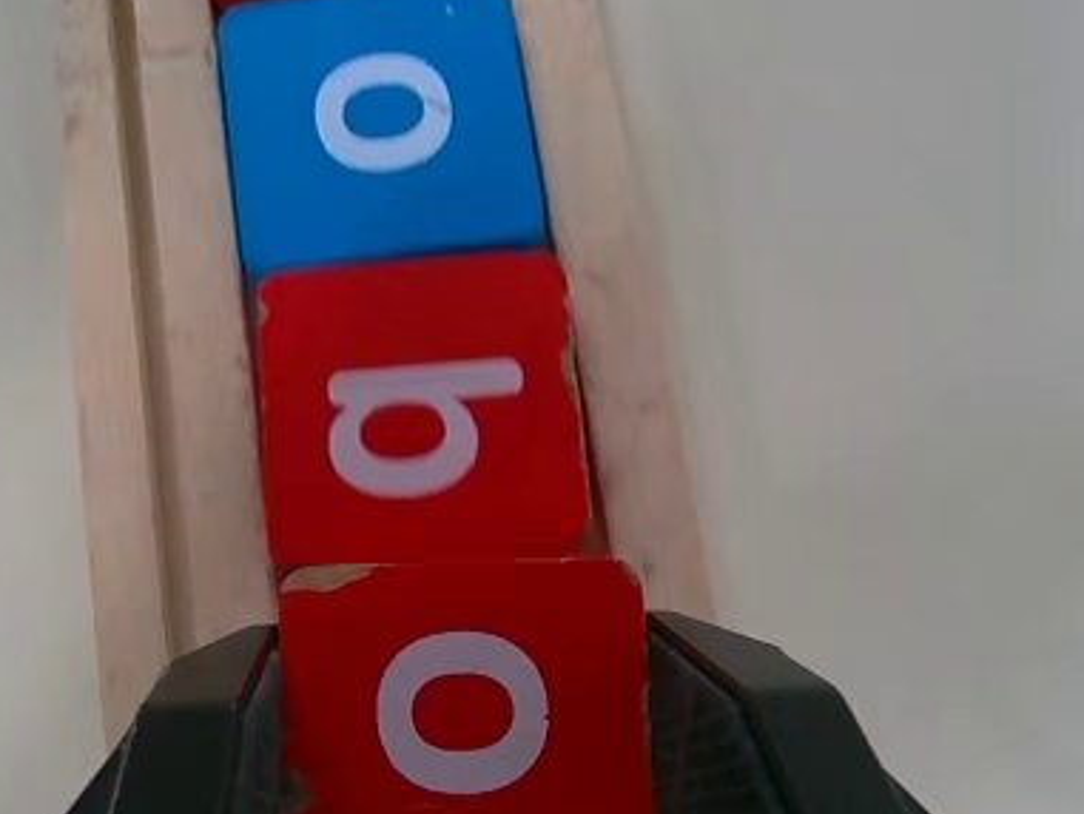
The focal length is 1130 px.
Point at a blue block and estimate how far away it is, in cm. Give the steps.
Pixel: (382, 143)
Opposite edges: (228, 141), (527, 106)
Size in the image = √((527 - 228)² + (141 - 106)²) = 301 px
True size ≈ 3.4 cm
Distance from the camera = focal length × true size / size in the image = 1130 × 3.4 / 301 = 12.8 cm
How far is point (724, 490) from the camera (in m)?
0.116
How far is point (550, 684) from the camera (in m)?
0.094
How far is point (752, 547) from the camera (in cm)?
11.4
